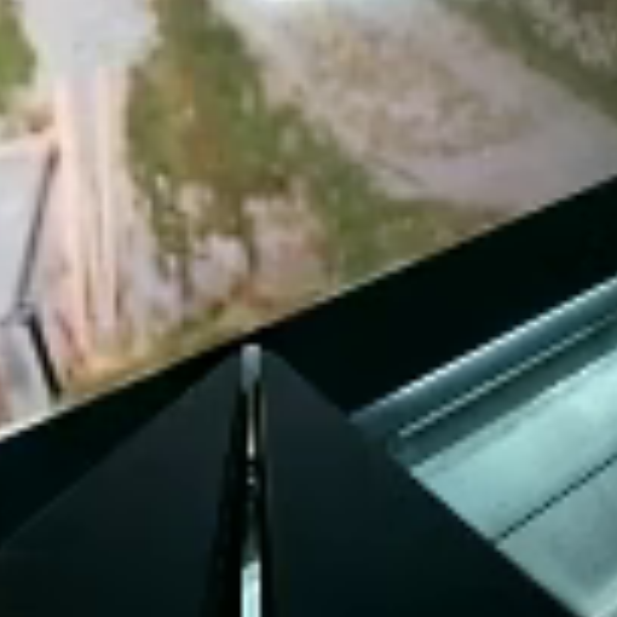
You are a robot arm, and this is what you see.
**Depth reading at point <263, 269> (cm)? Roughly is fine. Return JSON.**
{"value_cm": 50}

**Depth reading at point <9, 480> (cm)? Roughly is fine. Return JSON.**
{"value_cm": 41}

**Depth reading at point <287, 214> (cm)? Roughly is fine. Return JSON.**
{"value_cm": 51}

**Depth reading at point <142, 299> (cm)? Roughly is fine. Return JSON.**
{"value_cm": 46}

